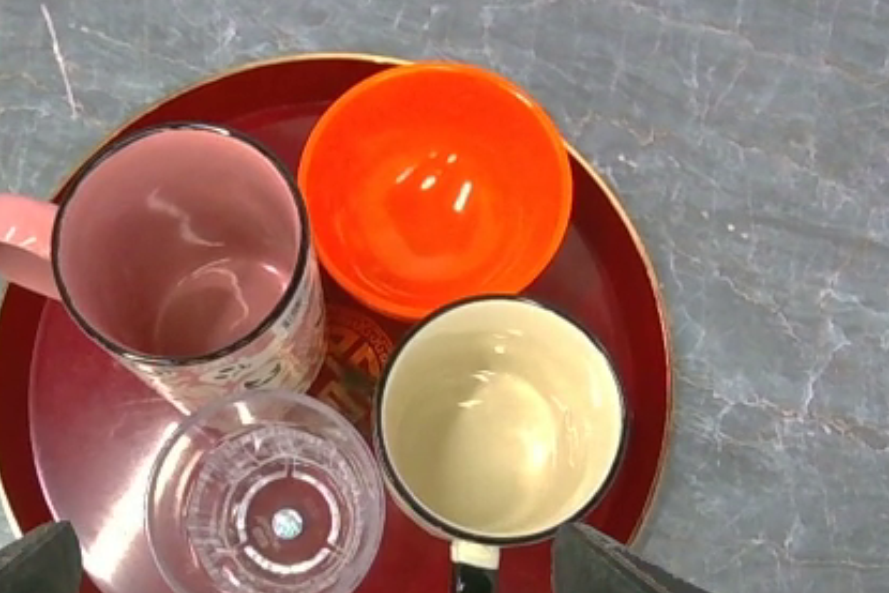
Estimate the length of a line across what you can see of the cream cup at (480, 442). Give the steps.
Physical span ≈ 9.0 cm
Edges: (416, 521), (576, 326)
Span in the image = √((576 − 416)² + (521 − 326)²) = 252 px
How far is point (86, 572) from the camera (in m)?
0.38
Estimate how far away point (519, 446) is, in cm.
36.6
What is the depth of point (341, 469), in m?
0.34
